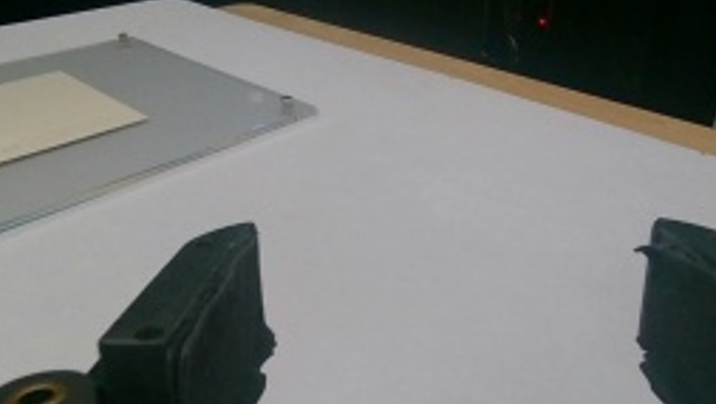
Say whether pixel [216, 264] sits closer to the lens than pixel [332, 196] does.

Yes.

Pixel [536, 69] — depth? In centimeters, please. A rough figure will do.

About 201 centimetres.

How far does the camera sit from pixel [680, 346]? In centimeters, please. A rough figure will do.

About 8 centimetres.

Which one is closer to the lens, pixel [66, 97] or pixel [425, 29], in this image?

Pixel [66, 97].

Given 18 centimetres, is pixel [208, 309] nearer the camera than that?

Yes.

